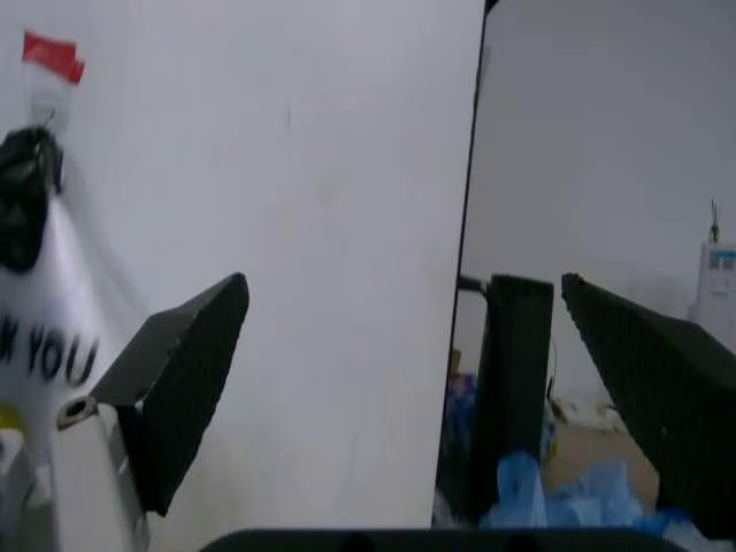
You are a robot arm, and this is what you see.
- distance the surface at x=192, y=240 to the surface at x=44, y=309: 15.1cm
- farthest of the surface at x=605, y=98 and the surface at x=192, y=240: the surface at x=605, y=98
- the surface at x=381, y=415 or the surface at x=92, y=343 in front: the surface at x=92, y=343
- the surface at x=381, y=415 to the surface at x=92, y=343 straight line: 33.2cm
